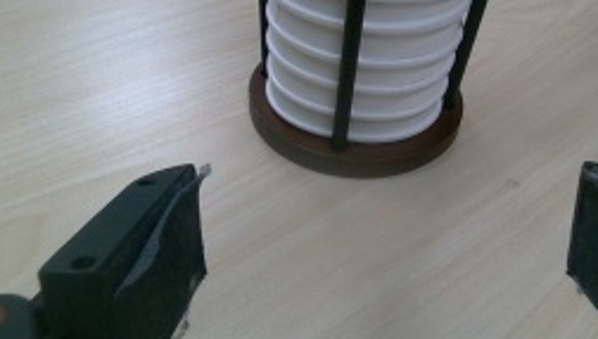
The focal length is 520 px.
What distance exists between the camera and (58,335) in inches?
2.68

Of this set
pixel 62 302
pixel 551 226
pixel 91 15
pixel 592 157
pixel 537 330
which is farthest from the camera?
pixel 91 15

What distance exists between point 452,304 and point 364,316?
3.3cm

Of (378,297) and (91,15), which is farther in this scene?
(91,15)

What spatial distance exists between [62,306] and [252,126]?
0.19m

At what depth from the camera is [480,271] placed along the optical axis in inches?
7.64

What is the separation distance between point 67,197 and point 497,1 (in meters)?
0.31

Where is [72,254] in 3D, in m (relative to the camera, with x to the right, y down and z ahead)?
(-0.030, 0.011, 0.070)

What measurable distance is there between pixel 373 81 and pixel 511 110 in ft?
0.35

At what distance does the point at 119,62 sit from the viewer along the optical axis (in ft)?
0.95

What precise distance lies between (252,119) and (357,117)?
0.186 ft

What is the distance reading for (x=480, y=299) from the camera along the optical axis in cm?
18.5

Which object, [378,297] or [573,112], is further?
[573,112]

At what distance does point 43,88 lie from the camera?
269 mm

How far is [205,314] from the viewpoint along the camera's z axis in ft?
0.59

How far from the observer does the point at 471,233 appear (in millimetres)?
208

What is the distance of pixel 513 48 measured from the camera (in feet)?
1.04

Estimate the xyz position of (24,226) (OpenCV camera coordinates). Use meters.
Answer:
(-0.104, 0.022, 0.205)

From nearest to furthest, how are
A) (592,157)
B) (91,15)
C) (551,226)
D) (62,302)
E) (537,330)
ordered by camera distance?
(62,302) < (537,330) < (551,226) < (592,157) < (91,15)

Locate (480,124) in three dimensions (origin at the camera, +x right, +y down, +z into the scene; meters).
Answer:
(0.094, -0.023, 0.260)

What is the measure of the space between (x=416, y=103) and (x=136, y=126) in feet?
0.43

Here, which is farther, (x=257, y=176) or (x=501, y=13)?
(x=501, y=13)

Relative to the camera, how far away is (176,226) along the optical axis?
8.9 centimetres
